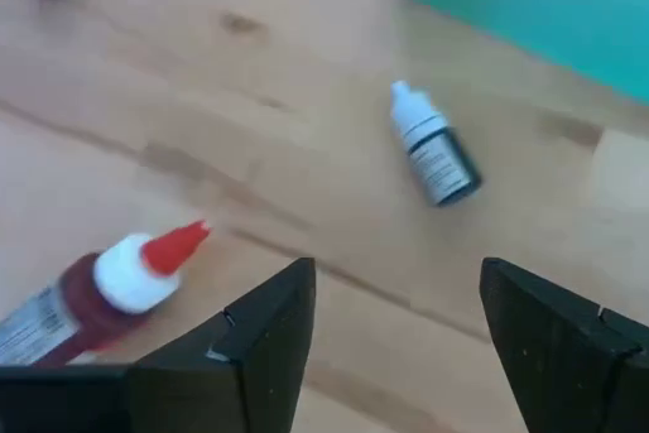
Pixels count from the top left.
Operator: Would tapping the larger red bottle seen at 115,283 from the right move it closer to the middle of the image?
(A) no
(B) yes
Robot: A
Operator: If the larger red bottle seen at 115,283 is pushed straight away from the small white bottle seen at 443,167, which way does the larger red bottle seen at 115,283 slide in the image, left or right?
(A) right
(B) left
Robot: B
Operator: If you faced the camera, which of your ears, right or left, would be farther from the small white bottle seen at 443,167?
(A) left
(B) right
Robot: B
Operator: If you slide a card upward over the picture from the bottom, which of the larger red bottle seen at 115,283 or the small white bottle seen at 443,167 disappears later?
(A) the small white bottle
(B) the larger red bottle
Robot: A
